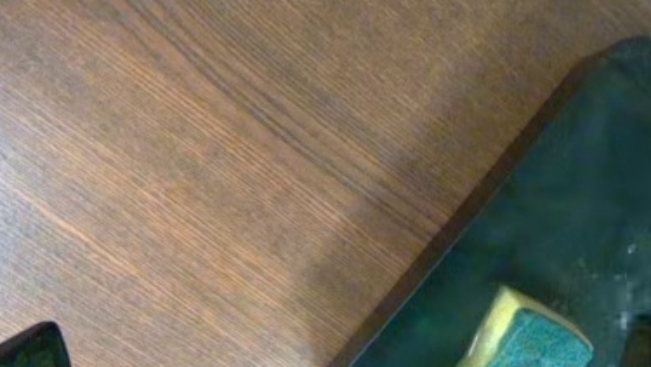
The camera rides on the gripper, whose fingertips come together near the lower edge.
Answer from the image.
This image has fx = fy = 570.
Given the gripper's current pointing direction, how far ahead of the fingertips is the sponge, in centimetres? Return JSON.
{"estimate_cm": 15.1}
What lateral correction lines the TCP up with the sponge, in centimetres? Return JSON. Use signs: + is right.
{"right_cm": 9.4}
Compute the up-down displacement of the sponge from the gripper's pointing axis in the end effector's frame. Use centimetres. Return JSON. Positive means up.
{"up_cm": -15.5}
